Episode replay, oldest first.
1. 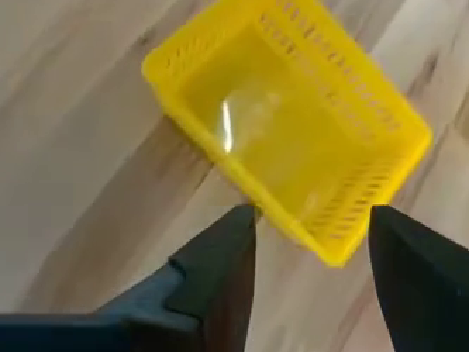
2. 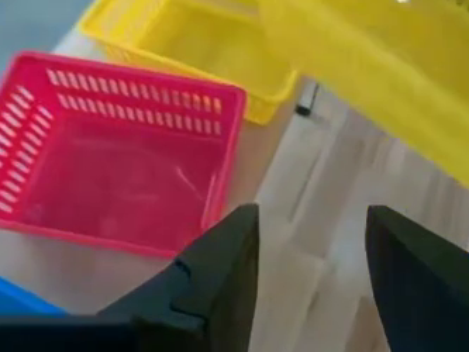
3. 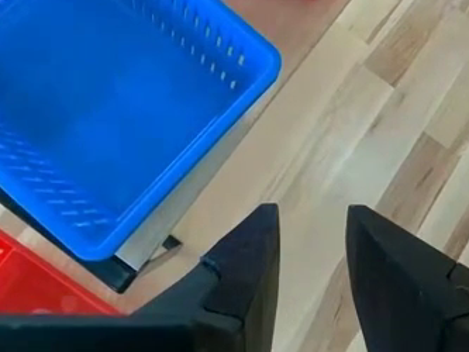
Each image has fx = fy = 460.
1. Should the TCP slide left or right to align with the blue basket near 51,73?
left
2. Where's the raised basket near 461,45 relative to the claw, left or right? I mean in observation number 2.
right
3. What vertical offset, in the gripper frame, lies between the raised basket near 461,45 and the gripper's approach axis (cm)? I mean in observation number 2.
up 2.0
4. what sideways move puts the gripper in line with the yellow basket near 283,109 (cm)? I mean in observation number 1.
left 0.8
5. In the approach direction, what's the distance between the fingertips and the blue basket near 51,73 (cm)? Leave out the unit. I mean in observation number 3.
13.7
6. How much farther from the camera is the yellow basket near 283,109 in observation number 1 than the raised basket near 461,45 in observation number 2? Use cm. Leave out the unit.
5.3
